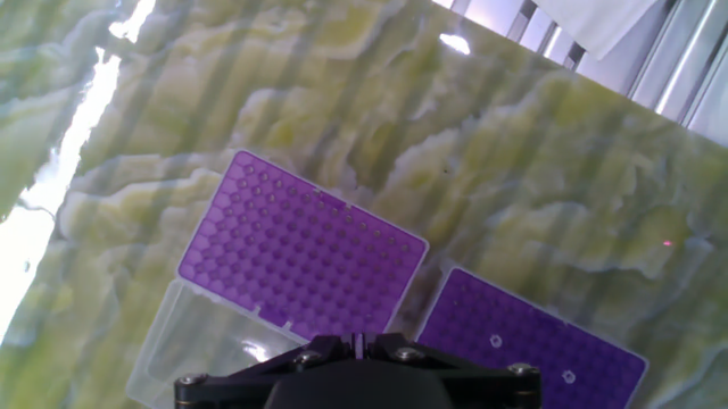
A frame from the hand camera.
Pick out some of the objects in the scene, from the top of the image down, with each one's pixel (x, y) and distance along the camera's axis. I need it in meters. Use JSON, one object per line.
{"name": "purple pipette tip box", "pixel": [299, 259], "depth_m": 0.287}
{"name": "purple pipette tip box", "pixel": [471, 318], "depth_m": 0.285}

